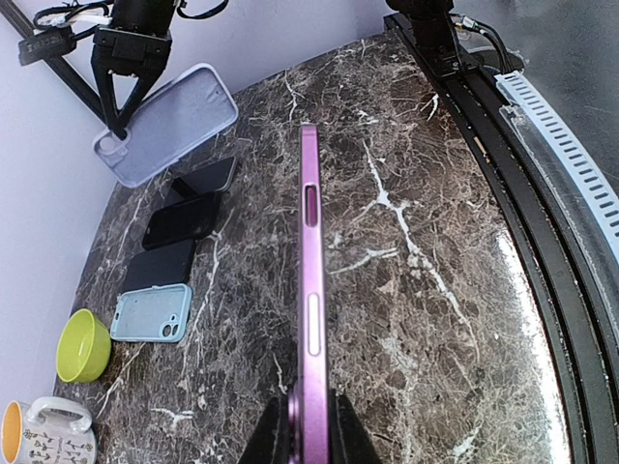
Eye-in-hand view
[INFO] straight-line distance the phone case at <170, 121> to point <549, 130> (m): 0.413
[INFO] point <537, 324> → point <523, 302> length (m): 0.023
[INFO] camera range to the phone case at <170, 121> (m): 0.306
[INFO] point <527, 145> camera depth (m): 0.293
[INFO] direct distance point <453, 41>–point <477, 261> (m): 0.357
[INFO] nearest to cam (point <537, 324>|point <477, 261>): point <537, 324>
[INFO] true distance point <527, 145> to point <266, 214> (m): 0.321
